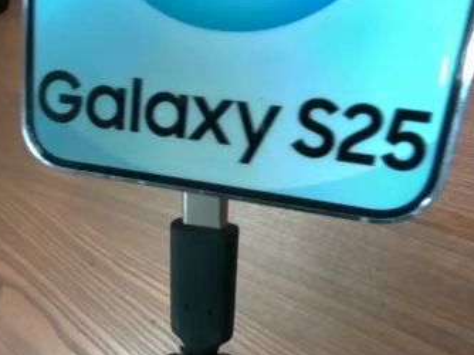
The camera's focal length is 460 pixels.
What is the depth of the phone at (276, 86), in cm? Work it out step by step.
Real size ~ 6.9 cm
Edge pixels: (26, 86), (469, 86)
Size in the image = 469 - 26 = 443 px
Depth = focal length * real size / size in the image = 460 * 6.9 / 443 = 7.2 cm
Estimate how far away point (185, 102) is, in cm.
7.2
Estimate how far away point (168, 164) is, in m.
0.075
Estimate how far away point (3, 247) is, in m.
0.591
